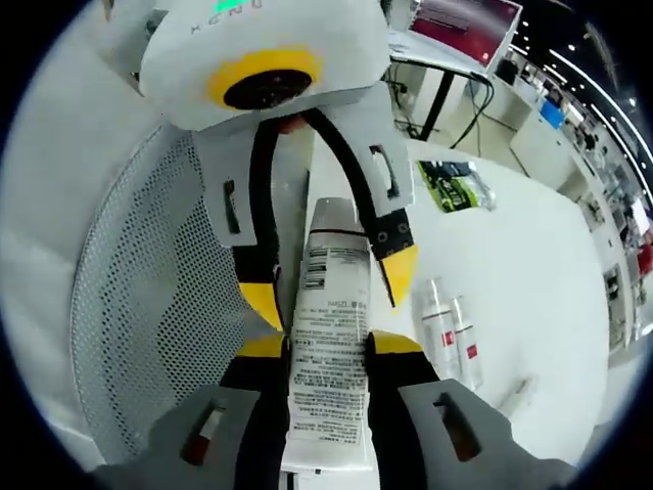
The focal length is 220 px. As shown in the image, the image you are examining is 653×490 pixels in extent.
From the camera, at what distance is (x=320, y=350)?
0.103 meters

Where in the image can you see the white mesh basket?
(132, 305)

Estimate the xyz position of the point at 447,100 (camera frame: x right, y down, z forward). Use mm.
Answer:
(1048, -1246, 1350)

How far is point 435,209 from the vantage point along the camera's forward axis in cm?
29.8

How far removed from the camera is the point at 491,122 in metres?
2.145

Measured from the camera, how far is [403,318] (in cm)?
22.3

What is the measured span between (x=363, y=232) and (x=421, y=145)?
34.3 centimetres

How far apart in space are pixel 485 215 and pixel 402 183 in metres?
0.324

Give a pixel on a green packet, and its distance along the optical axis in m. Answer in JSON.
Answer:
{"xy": [456, 184], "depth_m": 0.324}

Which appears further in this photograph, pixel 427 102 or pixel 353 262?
pixel 427 102

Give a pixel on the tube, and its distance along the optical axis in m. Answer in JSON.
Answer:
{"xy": [327, 388], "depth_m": 0.093}

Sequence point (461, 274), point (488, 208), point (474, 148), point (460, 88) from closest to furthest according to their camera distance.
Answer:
1. point (461, 274)
2. point (488, 208)
3. point (460, 88)
4. point (474, 148)

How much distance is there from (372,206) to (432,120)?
710mm

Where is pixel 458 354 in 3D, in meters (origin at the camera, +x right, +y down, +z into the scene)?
(0.143, 0.120, 0.181)

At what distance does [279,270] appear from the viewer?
124 mm

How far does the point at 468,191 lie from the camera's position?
0.317 meters

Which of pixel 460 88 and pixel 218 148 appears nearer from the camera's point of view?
pixel 218 148

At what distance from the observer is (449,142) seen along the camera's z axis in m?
1.615

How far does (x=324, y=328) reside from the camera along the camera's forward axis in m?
0.109

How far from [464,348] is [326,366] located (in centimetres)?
17.9
